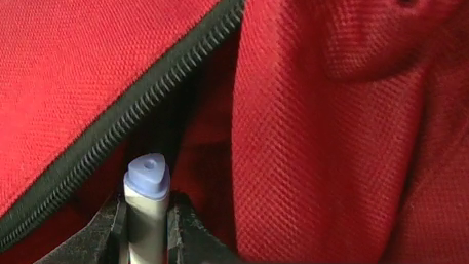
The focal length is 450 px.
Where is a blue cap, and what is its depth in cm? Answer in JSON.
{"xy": [146, 177], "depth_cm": 12.4}
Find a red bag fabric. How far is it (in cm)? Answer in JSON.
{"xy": [394, 143], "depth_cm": 8.9}
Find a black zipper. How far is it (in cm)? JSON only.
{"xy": [77, 163], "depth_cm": 10.4}
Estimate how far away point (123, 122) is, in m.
0.100
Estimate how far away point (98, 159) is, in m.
0.104
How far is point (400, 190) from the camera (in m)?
0.094
